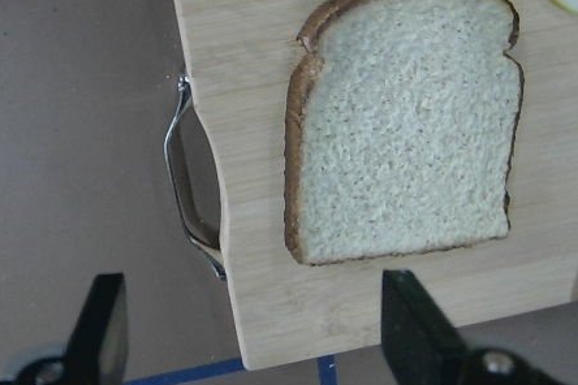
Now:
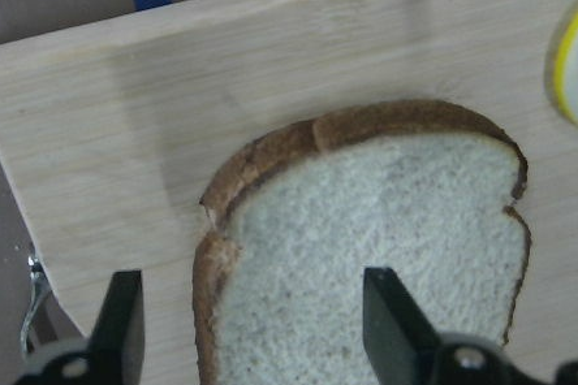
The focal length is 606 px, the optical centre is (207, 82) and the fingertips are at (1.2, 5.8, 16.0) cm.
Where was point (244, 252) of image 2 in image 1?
[326, 66]
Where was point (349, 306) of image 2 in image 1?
[394, 123]
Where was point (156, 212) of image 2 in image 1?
[268, 44]
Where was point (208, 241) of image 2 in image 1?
[301, 66]
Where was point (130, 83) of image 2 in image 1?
out of view
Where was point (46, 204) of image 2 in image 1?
[199, 30]
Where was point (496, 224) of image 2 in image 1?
[499, 64]
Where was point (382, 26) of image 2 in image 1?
out of view
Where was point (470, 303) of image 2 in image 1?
[482, 132]
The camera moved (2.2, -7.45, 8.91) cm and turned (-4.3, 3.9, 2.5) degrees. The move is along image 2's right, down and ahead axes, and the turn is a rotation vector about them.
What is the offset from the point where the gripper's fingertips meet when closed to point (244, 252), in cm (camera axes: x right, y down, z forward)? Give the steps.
Same point in image 1: (326, 66)
Lens distortion: small
Corrected for the turn = (326, 66) rotated by (4.3, -3.9, -2.5) degrees = (282, 16)
Parallax in y = 16 - 252 = -236 px
Pixels from centre = 16 - 82 = -66 px
Depth = (focal length · move down - pixels from centre · move ahead) / parallax = (606 · (-7.45) - (-66) · 8.91) / (-236) = (-4514.7 - (-588.06)) / (-236) = -3926.64 / (-236) = 16.6 cm
Right of the camera = (x - centre x) · depth / focal length = (244 - 207) · 16.6 / 606 = 1.0 cm
Down from the camera = (y - centre y) · depth / focal length = (252 - 82) · 16.6 / 606 = 4.7 cm
Offset = (right, down, depth) - fingertips = (1.0, 4.7, 16.6) - (1.2, 5.8, 16.0) = (-0.2, -1.1, 0.6) cm
Between the fingers? maybe
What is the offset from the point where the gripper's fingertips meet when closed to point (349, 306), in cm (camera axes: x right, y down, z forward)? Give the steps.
Same point in image 1: (394, 123)
Lens distortion: small
Corrected for the turn = (394, 123) rotated by (4.3, -3.9, -2.5) degrees = (350, 70)
Parallax in y = 70 - 306 = -236 px
Pixels from centre = 70 - 82 = -12 px
Depth = (focal length · move down - pixels from centre · move ahead) / parallax = (606 · (-7.45) - (-12) · 8.91) / (-236) = (-4514.7 - (-106.92)) / (-236) = -4407.78 / (-236) = 18.7 cm
Right of the camera = (x - centre x) · depth / focal length = (349 - 207) · 18.7 / 606 = 4.4 cm
Down from the camera = (y - centre y) · depth / focal length = (306 - 82) · 18.7 / 606 = 6.9 cm
Offset = (right, down, depth) - fingertips = (4.4, 6.9, 18.7) - (1.2, 5.8, 16.0) = (3.2, 1.1, 2.7) cm
Between the fingers? no
